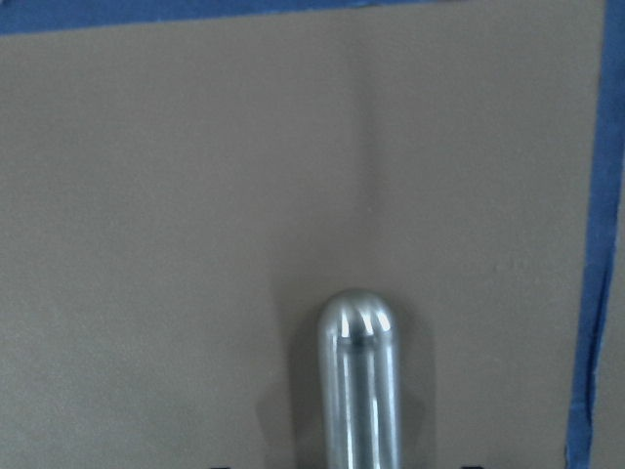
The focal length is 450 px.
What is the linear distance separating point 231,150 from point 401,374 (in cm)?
9.3

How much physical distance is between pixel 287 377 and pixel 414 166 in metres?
0.081

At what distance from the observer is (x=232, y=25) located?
4.84 inches

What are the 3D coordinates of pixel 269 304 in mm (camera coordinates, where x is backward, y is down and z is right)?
(-146, 22, -14)

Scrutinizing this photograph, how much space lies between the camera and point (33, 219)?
13.6cm

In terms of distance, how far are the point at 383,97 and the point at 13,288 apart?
12.8 cm

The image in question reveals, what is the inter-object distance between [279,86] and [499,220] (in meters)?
0.078

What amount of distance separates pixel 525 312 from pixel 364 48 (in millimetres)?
98

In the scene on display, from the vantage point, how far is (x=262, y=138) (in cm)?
13.1

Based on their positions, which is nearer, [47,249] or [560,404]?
[47,249]

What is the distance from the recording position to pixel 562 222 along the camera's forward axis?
0.464ft

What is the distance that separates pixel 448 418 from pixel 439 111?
10.5 cm

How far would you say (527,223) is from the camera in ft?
0.463

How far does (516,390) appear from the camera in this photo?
0.158m

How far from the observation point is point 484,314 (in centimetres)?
14.9

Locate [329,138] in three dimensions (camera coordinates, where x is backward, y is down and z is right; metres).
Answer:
(-0.132, -0.029, 0.005)

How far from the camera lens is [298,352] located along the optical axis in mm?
151

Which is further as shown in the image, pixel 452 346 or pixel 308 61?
pixel 452 346

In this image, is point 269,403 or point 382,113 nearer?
point 382,113

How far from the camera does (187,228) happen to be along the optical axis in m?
0.138

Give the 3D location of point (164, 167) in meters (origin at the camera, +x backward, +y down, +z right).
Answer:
(-0.133, -0.020, -0.043)
